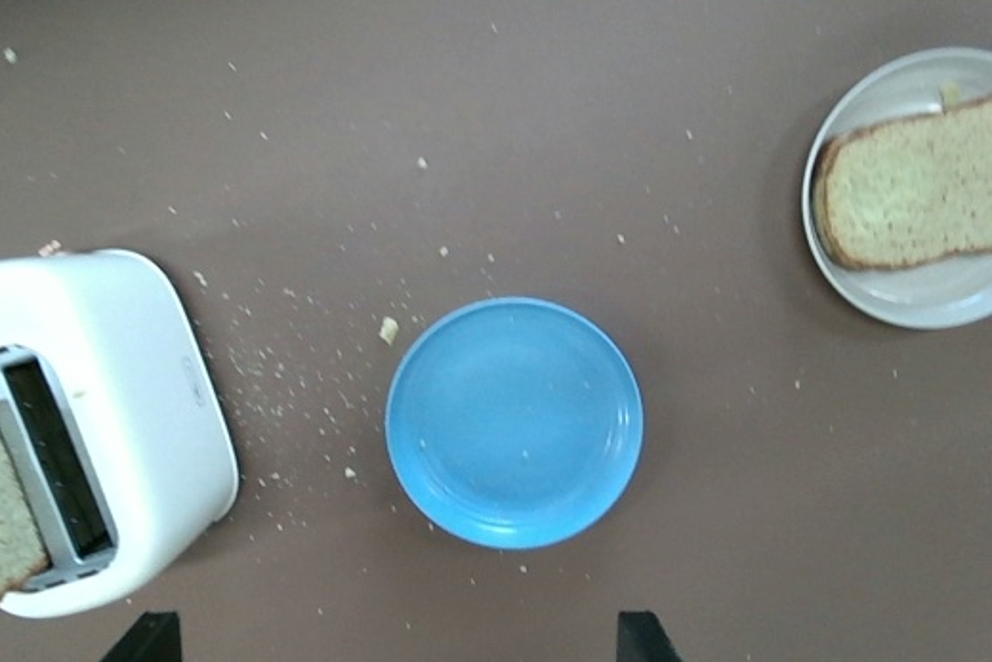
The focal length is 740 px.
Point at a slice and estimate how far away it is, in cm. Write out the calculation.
Location: (914, 191)
Endpoints: (904, 119), (930, 262)
Span in pixels = sqrt((930 - 904)^2 + (262 - 119)^2) = 145 px
Actual span ≈ 10.5 cm
Distance from the camera = focal length * actual span / span in pixels = 740 * 10.5 / 145 = 53.6 cm
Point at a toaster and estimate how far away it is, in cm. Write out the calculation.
Location: (75, 344)
Endpoints: (4, 259), (128, 594)
Span in pixels = sqrt((128 - 4)^2 + (594 - 259)^2) = 357 px
Actual span ≈ 21.5 cm
Distance from the camera = focal length * actual span / span in pixels = 740 * 21.5 / 357 = 44.6 cm
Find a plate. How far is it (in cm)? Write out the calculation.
Location: (958, 290)
Endpoints: (927, 52), (927, 327)
Span in pixels = 327 - 52 = 275 px
Actual span ≈ 19.8 cm
Distance from the camera = focal length * actual span / span in pixels = 740 * 19.8 / 275 = 53.3 cm
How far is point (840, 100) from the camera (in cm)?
54.7
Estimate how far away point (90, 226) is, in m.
0.583
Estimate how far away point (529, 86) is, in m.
0.555
